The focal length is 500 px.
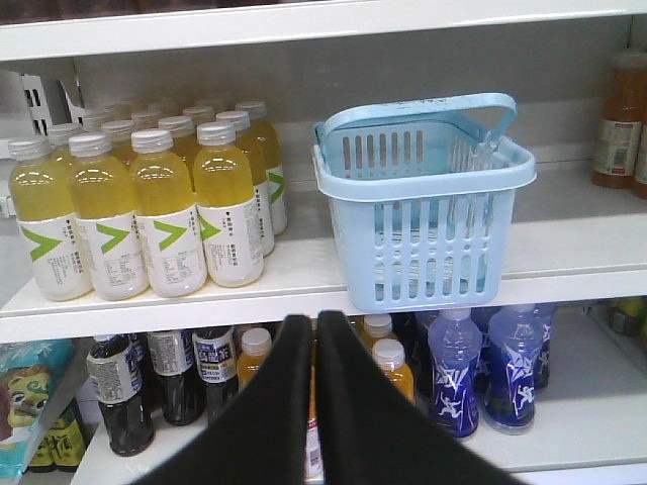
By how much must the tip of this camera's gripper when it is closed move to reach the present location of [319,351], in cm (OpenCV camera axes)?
(0.1, -0.5, -2.3)

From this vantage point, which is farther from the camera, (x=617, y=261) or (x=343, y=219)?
(x=617, y=261)

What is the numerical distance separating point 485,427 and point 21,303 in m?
0.646

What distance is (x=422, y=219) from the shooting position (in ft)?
1.487

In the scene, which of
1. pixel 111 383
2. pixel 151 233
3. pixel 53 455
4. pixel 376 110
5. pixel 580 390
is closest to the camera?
pixel 376 110

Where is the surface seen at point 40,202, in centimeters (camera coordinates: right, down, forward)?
(-28.4, -2.2, 52.8)

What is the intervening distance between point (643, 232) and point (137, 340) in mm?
693

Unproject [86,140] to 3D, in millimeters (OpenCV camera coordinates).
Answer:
(-228, -84, 509)

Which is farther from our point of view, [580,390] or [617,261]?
[580,390]

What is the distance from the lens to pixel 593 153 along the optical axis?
2.806 ft

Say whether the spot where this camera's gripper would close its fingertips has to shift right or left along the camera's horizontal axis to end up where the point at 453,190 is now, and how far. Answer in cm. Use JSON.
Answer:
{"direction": "right", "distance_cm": 12.1}

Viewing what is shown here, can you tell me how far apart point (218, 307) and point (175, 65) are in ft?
1.426

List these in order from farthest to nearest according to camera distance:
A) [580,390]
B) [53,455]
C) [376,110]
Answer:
[53,455]
[580,390]
[376,110]

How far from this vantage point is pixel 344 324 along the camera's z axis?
0.106 m

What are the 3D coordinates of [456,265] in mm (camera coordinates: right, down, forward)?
(139, 40, 479)

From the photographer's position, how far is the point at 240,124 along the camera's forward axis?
58.1cm

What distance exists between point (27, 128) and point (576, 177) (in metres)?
0.897

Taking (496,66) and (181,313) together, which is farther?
(496,66)

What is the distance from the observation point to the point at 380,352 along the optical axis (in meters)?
0.634

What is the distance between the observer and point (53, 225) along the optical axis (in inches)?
21.19

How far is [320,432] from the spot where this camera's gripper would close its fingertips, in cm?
3.0

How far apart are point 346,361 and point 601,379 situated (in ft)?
2.915

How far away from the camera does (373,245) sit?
46.4 cm

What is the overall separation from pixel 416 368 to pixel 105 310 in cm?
47.0

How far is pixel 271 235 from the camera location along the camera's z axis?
648 millimetres

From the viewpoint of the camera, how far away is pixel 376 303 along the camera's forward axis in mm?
497

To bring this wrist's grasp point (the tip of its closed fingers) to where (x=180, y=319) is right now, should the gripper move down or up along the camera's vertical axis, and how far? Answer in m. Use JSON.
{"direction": "down", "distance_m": 0.078}
